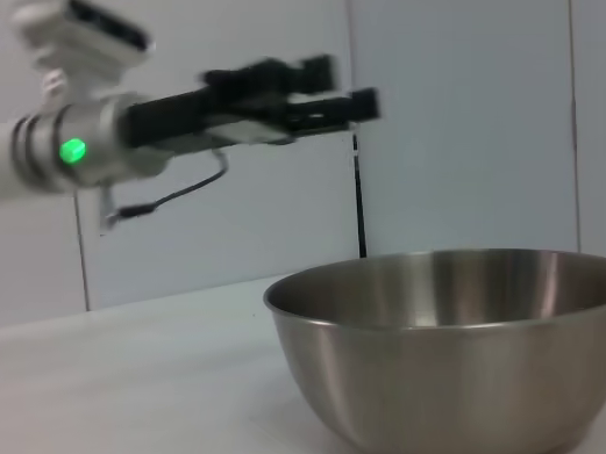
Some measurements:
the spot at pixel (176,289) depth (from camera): 0.909 metres
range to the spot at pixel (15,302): 0.815 metres
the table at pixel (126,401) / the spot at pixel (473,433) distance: 0.280 metres
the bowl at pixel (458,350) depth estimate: 0.317 metres
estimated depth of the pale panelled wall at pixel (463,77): 0.823 metres
